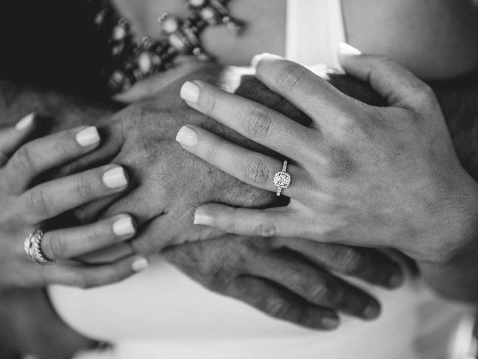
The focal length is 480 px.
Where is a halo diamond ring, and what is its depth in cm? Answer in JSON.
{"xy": [281, 179], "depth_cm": 22.9}
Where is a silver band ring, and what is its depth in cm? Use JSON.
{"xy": [36, 247], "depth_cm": 25.2}
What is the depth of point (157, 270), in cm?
28.2
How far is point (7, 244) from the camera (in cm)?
27.2
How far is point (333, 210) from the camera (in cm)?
23.2
